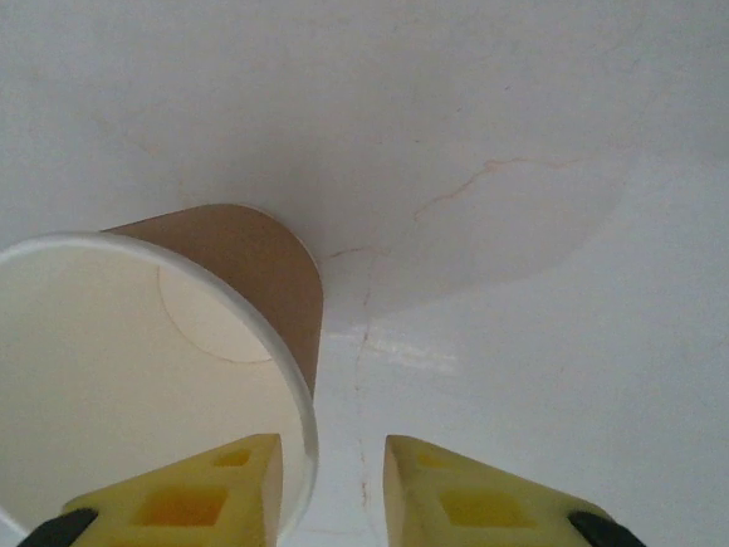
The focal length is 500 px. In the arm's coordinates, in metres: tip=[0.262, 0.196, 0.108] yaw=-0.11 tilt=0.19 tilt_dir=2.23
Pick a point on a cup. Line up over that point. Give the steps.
Cup: pixel (107, 356)
Where the gripper would land: (366, 290)
Gap right in the picture ≈ -0.070 m
Gap up in the picture ≈ -0.004 m
Picture right, in the arm's axes = (cos(yaw), sin(yaw)) = (cos(-0.11), sin(-0.11)) = (0.994, -0.110)
Picture up, in the arm's axes = (-sin(yaw), cos(yaw)) = (0.110, 0.994)
Move = gap right × picture right + gap up × picture up = -0.070 × (0.994, -0.110) + (-0.004) × (0.110, 0.994) = (-0.070, 0.004) m
Goal = tip + move = (0.262, 0.196) + (-0.070, 0.004) = (0.192, 0.200) m
Length of the move = √((-0.070)² + 0.004²) = 0.070 m
Lined up to begin with (within 0.02 m)? 0.070 ≥ 0.02, so no
